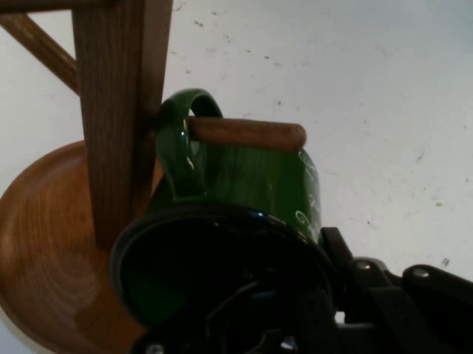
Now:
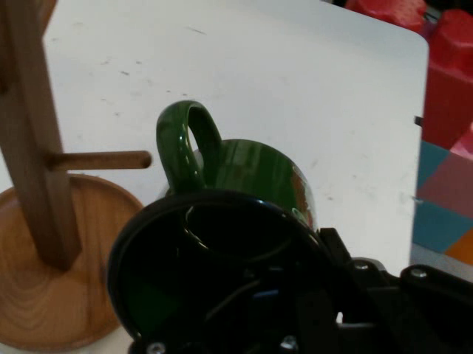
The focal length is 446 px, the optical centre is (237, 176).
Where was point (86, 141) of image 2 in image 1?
hidden
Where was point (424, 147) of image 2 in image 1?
out of view
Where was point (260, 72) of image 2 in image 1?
[355, 40]
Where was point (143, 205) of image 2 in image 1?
hidden
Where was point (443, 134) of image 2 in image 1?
out of view
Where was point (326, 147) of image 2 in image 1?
[433, 139]
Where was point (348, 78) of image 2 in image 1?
[457, 58]
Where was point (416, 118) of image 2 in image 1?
out of view
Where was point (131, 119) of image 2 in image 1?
[204, 80]
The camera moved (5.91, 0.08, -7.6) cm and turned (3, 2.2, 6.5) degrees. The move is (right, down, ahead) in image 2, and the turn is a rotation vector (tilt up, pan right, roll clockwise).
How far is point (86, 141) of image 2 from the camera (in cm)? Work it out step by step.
In image 1: hidden, so can't triangulate
Depth ≈ 43.9 cm
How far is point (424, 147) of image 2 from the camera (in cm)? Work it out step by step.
In image 1: out of view, so can't triangulate
Depth ≈ 89.8 cm
